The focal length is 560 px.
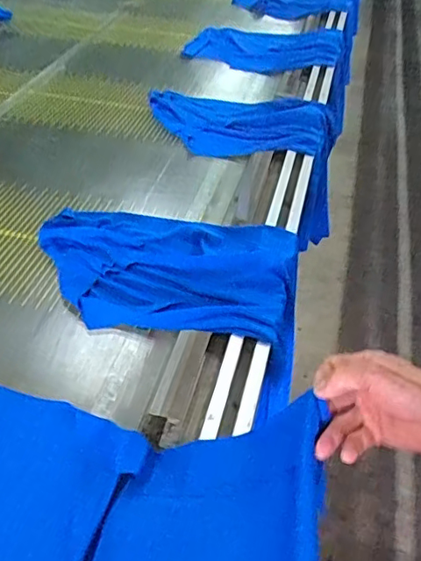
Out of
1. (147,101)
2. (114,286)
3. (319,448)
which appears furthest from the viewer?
(147,101)

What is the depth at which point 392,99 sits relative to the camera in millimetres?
2416

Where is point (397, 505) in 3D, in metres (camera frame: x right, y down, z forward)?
(0.454, 0.544, 1.328)

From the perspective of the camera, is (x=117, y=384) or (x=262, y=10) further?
(x=262, y=10)

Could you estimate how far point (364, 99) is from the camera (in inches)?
92.97

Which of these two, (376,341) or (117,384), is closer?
(117,384)

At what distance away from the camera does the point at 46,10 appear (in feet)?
5.744

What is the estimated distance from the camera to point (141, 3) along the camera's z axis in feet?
5.389

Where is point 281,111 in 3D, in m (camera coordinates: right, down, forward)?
(0.145, -0.341, 1.130)

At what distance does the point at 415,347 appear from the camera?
1.762 meters

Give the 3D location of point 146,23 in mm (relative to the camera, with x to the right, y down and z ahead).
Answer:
(-189, -765, 1676)

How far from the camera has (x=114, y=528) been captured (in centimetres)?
53.2

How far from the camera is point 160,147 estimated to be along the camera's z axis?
1054 millimetres

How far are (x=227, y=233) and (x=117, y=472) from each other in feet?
1.365

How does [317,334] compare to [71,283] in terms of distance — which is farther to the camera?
[317,334]

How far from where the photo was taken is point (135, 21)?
1.679 meters

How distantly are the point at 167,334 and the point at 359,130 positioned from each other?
213.3 centimetres

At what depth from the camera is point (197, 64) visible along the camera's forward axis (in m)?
1.412

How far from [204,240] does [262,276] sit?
137 millimetres

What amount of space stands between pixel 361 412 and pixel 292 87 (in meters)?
1.102

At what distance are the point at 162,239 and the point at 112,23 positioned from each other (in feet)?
3.777

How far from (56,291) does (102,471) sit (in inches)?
11.66

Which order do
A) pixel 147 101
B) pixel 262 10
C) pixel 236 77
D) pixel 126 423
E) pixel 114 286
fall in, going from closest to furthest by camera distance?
pixel 126 423 → pixel 114 286 → pixel 147 101 → pixel 236 77 → pixel 262 10
